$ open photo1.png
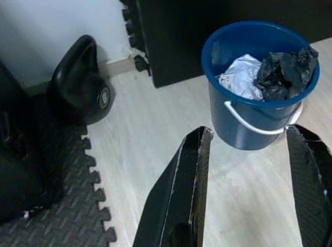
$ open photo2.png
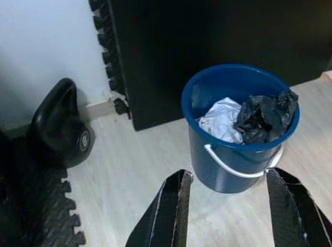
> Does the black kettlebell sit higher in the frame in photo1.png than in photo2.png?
Yes.
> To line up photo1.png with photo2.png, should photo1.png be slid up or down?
Down.
